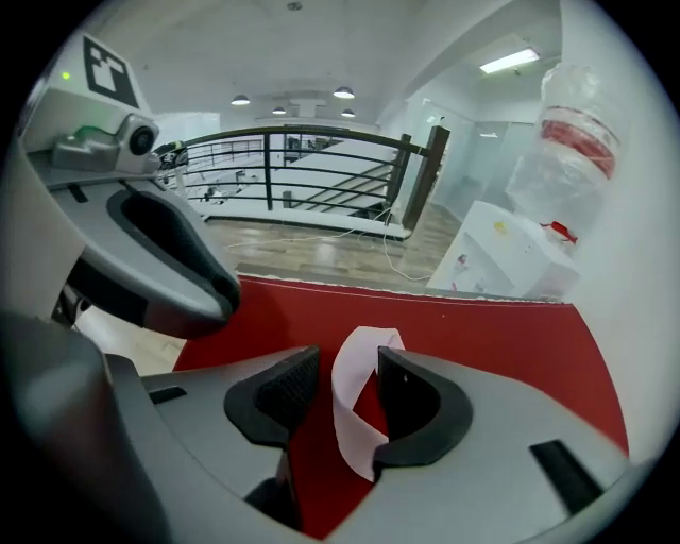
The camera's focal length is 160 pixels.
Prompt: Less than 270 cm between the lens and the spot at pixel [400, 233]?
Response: yes

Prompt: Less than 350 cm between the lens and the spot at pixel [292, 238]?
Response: yes

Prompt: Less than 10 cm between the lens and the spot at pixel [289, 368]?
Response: yes

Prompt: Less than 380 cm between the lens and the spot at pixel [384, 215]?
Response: yes

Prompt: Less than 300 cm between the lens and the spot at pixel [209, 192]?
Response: yes

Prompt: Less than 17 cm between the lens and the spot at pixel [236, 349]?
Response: yes

